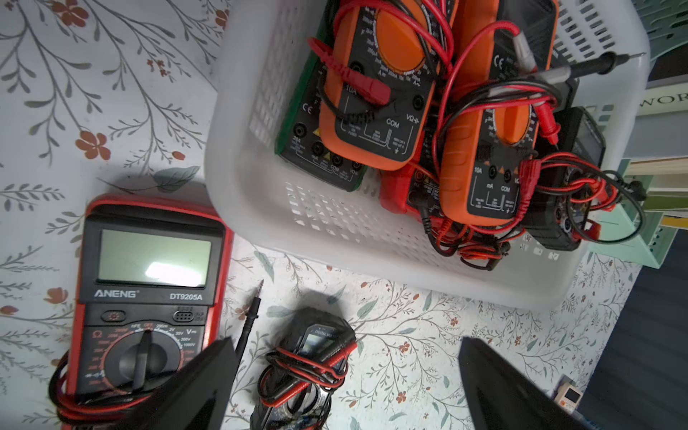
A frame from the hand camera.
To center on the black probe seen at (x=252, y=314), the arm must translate left.
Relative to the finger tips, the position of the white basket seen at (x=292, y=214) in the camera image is higher.
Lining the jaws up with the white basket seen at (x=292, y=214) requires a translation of 3.0 cm left and 2.3 cm up.
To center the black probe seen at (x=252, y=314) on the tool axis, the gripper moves 8.2 cm left and 8.5 cm down.
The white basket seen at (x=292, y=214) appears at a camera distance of 14.4 cm.
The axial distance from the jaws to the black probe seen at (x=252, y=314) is 9.3 cm.
